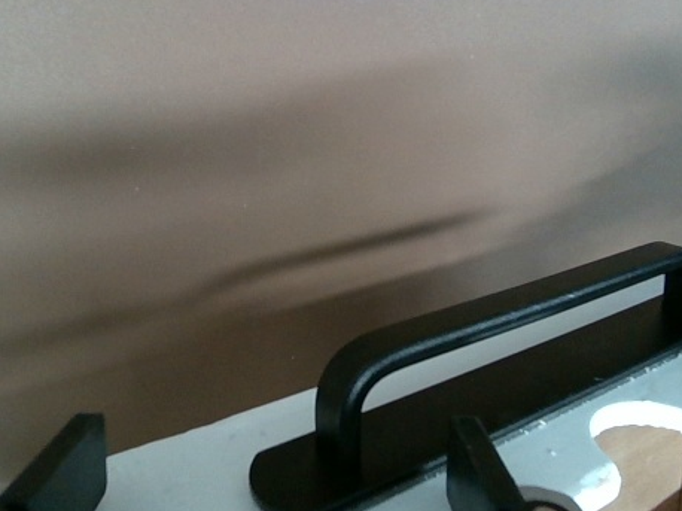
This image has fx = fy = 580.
L/R offset from the jaws to the handle located at (502,324) (cm)	right by 6.6
the handle located at (502,324) depth along approach from the fingertips (cm)	0.8
